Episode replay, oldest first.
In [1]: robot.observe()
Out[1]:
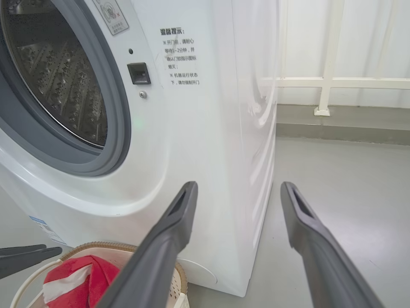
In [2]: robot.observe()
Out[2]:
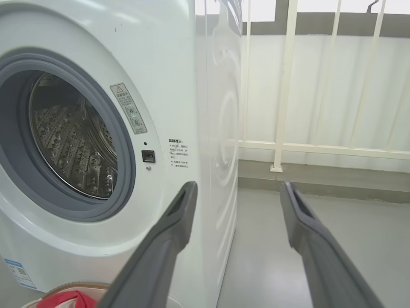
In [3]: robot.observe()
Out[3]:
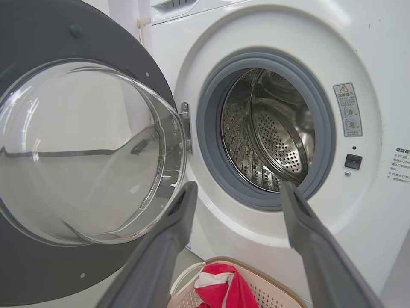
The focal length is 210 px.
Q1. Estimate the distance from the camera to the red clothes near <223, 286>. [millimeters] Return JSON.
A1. {"estimate_mm": 469}

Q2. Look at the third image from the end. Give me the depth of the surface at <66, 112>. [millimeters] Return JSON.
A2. {"estimate_mm": 519}

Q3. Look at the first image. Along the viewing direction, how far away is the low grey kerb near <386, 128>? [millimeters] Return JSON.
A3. {"estimate_mm": 761}

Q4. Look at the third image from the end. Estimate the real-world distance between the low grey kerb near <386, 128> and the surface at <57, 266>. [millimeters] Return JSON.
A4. {"estimate_mm": 1117}

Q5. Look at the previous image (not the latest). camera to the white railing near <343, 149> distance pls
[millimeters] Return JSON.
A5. {"estimate_mm": 1012}

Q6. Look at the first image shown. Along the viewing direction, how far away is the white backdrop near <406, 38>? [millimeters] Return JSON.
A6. {"estimate_mm": 697}

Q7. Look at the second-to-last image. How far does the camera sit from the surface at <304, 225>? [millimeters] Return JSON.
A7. {"estimate_mm": 69}

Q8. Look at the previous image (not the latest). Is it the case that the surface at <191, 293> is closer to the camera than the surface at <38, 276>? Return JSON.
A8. {"estimate": true}

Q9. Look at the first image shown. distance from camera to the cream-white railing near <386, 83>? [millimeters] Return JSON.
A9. {"estimate_mm": 755}

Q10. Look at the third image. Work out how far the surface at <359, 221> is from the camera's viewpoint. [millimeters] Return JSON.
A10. {"estimate_mm": 302}

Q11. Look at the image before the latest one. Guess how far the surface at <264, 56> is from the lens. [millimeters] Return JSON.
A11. {"estimate_mm": 1005}

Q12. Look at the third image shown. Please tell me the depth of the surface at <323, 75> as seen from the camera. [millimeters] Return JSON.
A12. {"estimate_mm": 298}

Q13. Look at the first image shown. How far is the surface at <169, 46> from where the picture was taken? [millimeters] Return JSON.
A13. {"estimate_mm": 174}

